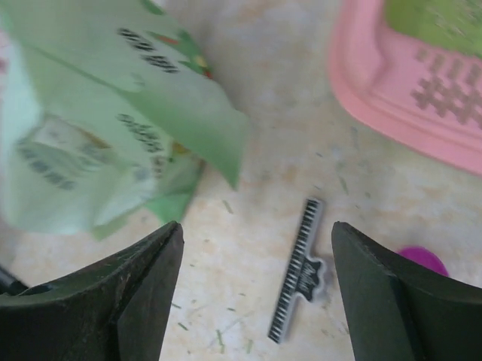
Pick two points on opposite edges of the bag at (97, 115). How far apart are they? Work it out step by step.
Real span ≈ 16.7 cm
Edge pixels: (2, 117), (241, 113)
Apparent span = √((241 − 2)² + (117 − 113)²) = 239 px
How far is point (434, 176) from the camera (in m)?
0.296
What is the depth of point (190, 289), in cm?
37.5
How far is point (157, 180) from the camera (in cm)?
20.8
